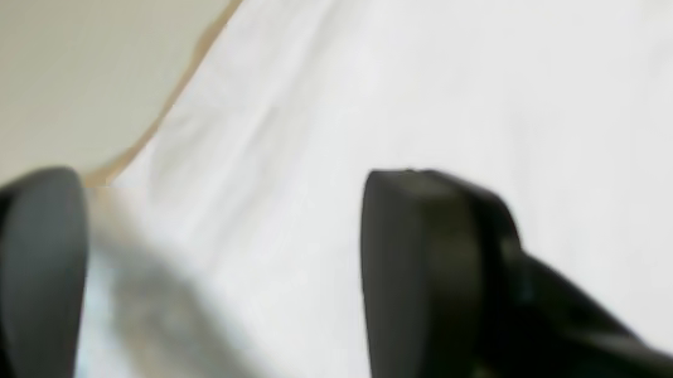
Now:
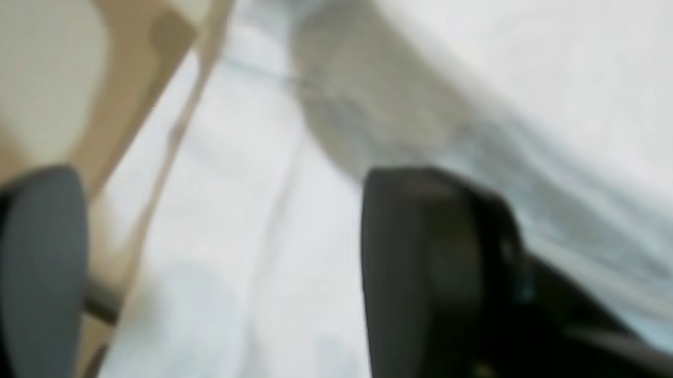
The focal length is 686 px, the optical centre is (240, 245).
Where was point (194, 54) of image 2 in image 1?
hidden
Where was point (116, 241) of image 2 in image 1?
out of view
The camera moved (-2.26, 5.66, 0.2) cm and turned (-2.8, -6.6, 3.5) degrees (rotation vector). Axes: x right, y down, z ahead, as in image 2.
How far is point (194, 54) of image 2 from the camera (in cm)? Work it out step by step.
Match in image 1: hidden, so can't triangulate
Estimated depth ≈ 19.9 cm
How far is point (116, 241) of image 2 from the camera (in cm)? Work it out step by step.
Match in image 1: out of view, so can't triangulate
Estimated depth ≈ 17.8 cm
